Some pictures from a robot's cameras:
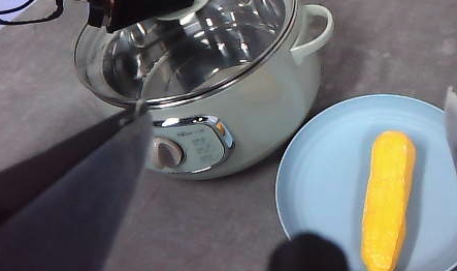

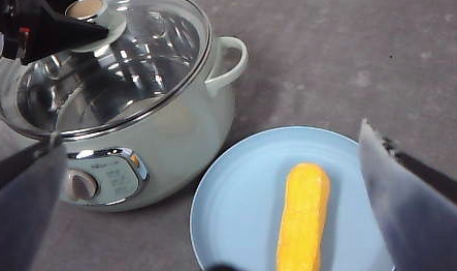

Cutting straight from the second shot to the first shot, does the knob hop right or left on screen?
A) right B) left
A) right

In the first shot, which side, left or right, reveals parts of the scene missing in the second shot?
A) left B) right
A) left

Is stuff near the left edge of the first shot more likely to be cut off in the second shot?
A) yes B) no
A) yes

